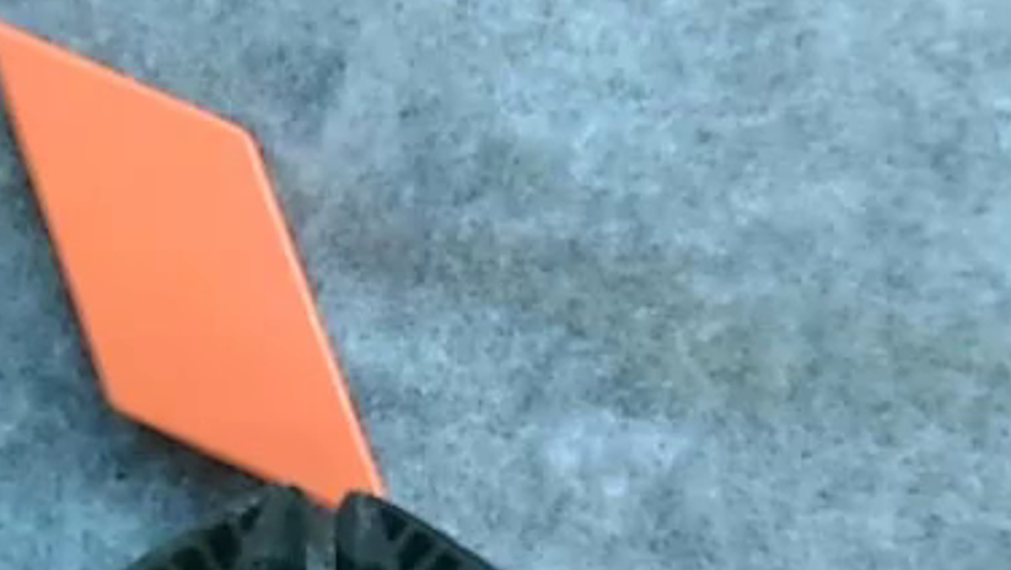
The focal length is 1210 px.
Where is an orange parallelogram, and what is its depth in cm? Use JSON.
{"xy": [208, 345], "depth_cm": 13.4}
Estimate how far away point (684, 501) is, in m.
0.146
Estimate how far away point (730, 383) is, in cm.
14.9
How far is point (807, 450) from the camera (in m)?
0.148
